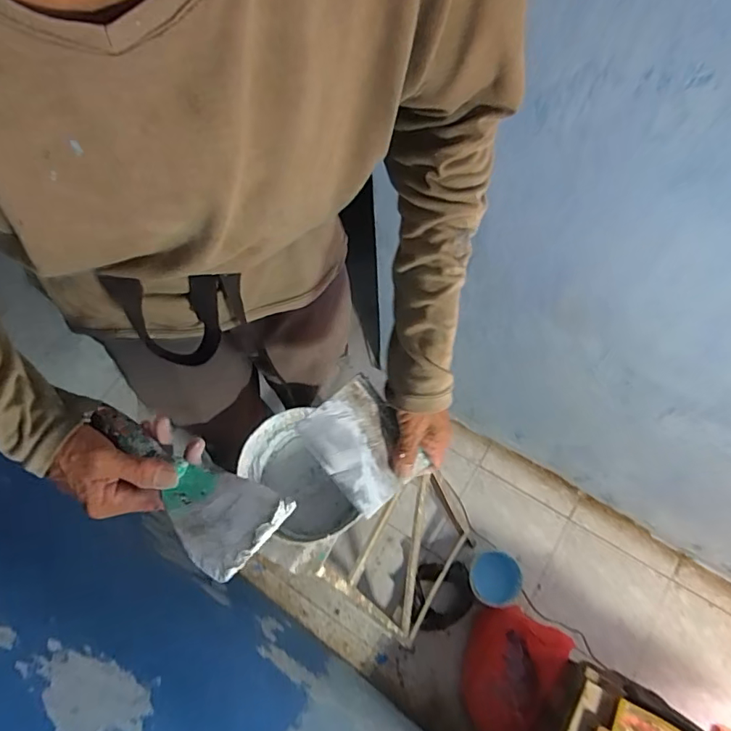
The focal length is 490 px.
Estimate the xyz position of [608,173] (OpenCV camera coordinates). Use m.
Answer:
(0.425, -0.335, 0.859)

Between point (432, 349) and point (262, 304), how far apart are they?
0.669ft

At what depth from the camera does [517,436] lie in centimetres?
199.6

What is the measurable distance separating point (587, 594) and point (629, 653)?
0.712 ft

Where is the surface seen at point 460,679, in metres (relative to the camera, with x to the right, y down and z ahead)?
(0.330, 1.094, 1.716)

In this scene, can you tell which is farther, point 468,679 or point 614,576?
point 614,576

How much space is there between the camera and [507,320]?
1.332 metres

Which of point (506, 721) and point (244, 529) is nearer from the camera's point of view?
point (244, 529)

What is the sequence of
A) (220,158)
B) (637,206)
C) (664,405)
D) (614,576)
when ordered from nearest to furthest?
(220,158)
(637,206)
(664,405)
(614,576)

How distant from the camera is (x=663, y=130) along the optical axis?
2.454ft

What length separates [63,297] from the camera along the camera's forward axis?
1.664 feet

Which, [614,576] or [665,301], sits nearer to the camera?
[665,301]

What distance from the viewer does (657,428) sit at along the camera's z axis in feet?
4.579

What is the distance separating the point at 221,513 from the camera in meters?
0.412

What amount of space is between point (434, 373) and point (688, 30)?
602 millimetres

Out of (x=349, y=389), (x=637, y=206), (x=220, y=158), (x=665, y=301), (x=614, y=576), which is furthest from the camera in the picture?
(x=614, y=576)

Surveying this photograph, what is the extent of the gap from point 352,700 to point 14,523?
3.291 ft

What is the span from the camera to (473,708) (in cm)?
161.7

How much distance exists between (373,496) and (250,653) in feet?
2.960

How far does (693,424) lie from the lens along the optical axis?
1269 millimetres

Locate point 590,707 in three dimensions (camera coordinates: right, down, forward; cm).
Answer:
(46.6, 70.8, 101.8)

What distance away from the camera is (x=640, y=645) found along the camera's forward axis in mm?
1746

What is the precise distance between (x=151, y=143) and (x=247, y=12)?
8.0 cm
